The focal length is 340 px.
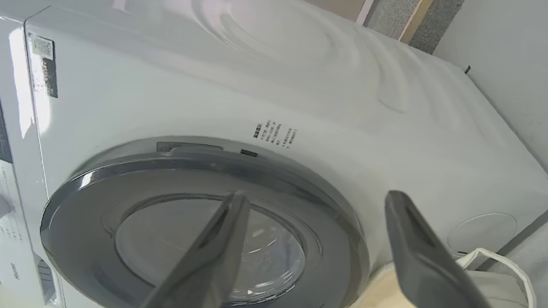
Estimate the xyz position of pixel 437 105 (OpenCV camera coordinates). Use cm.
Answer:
(26.9, -8.1, 53.5)

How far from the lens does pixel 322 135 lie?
40.0 cm

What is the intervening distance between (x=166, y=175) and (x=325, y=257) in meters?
0.26

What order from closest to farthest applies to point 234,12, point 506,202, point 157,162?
point 157,162 < point 506,202 < point 234,12

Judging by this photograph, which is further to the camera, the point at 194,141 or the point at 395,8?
the point at 395,8

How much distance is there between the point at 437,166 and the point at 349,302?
289 mm

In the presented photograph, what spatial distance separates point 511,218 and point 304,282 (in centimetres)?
34.8

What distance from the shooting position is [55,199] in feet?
1.50

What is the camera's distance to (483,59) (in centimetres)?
73.4

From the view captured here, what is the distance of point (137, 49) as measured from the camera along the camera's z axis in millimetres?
371

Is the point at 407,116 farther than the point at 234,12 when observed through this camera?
No

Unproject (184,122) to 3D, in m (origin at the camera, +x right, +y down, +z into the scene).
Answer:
(-0.101, -0.036, 0.406)

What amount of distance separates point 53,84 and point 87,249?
10.40 inches

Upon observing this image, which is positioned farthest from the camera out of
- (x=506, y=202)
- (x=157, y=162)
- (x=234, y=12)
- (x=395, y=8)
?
(x=395, y=8)

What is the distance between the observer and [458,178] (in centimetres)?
42.8

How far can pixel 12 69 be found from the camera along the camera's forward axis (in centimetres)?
38.6

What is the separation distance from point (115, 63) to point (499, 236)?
580 mm

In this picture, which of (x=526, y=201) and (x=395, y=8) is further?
(x=395, y=8)

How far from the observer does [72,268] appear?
0.56m

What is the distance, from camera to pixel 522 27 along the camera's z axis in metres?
0.64

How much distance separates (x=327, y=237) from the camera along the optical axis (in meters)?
0.47

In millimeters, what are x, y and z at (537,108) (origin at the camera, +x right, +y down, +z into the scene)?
(475, -82, 555)

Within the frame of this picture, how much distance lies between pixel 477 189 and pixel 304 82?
27.9cm
